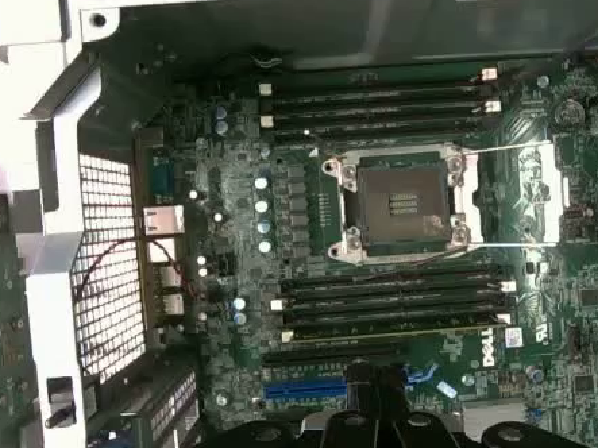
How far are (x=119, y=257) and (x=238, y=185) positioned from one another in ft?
0.304

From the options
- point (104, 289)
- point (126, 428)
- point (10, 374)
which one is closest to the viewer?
point (126, 428)

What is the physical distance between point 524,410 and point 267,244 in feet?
0.664

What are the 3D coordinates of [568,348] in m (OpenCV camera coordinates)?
(0.181, 0.084, 0.340)

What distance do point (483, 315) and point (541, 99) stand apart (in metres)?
0.148

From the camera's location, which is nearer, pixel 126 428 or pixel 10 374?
pixel 126 428

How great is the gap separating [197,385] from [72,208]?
171 mm

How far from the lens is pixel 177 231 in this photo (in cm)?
32.7

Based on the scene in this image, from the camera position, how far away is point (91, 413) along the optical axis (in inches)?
8.67

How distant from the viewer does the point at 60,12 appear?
0.206m

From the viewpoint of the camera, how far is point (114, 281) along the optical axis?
0.938 ft

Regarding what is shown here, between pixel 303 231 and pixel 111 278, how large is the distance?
0.121m

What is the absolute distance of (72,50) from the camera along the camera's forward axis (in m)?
0.209

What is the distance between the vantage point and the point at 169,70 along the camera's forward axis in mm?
313

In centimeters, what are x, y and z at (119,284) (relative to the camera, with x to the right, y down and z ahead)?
(-9.5, 3.2, 29.1)

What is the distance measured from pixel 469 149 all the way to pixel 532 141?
0.043 metres

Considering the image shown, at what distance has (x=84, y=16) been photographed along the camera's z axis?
8.17 inches

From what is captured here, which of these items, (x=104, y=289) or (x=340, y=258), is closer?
(x=104, y=289)

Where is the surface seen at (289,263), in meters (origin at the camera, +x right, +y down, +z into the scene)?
(-0.006, 0.026, 0.352)

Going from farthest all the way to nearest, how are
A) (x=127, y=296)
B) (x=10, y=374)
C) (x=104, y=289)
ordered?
(x=10, y=374)
(x=127, y=296)
(x=104, y=289)

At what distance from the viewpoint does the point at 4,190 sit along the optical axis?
13.56 inches

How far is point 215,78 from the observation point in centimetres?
35.0

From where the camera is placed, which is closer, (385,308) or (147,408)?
(147,408)
